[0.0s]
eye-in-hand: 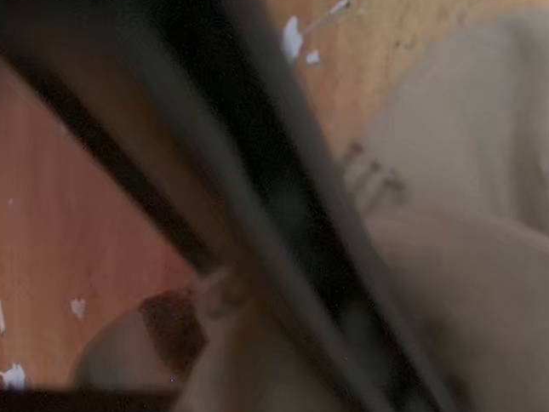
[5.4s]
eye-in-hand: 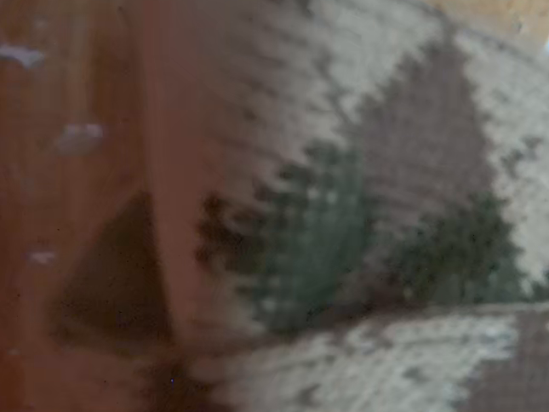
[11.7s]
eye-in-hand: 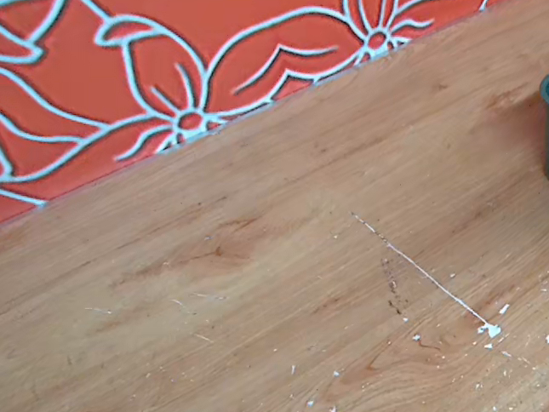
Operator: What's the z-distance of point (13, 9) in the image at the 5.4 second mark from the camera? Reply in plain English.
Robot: The range from the camera to point (13, 9) in the image at the 5.4 second mark is 11.0 cm.
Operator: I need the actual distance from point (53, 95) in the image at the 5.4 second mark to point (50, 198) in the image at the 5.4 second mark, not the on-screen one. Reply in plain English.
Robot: The direct distance between point (53, 95) in the image at the 5.4 second mark and point (50, 198) in the image at the 5.4 second mark works out to 1.5 cm.
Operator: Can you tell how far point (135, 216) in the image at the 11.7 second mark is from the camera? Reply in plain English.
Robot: The distance from the camera to point (135, 216) in the image at the 11.7 second mark is 59.6 cm.
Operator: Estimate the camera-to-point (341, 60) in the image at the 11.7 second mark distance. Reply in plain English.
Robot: The z-distance from the camera to point (341, 60) in the image at the 11.7 second mark is 71.0 cm.
